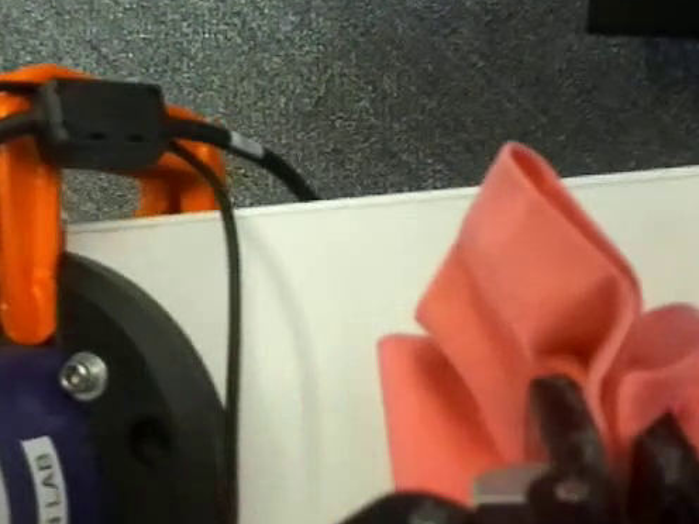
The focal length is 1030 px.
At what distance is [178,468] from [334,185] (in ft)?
2.82

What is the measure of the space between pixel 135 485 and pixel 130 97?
0.382 feet

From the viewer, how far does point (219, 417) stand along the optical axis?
0.32 m

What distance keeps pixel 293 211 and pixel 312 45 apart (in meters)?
0.88

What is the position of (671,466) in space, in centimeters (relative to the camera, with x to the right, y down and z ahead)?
(4.3, 2.7, 13.4)

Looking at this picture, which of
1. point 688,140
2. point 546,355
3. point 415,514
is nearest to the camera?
point 415,514

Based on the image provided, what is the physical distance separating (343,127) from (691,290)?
2.944 ft

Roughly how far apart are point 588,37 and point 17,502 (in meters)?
0.91

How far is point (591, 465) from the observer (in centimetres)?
13.3

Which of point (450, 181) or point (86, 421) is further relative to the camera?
point (450, 181)

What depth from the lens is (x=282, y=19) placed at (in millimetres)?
1182

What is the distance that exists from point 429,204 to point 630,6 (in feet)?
2.44

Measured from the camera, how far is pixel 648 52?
104.8cm

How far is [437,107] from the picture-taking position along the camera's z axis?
1120 mm

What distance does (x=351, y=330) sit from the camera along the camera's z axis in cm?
31.0

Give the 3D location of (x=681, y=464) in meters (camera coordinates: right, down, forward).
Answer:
(0.044, 0.027, 0.134)

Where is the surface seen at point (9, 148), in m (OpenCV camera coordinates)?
(-0.100, -0.033, 0.311)

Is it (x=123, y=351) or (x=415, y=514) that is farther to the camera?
(x=123, y=351)

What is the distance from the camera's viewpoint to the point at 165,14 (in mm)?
1230

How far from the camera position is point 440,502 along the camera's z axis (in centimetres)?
12.1

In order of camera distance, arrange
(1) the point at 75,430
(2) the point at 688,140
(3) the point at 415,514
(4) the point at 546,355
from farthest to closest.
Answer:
(2) the point at 688,140
(1) the point at 75,430
(4) the point at 546,355
(3) the point at 415,514

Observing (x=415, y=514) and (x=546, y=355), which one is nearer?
(x=415, y=514)

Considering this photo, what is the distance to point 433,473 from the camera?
0.18 metres
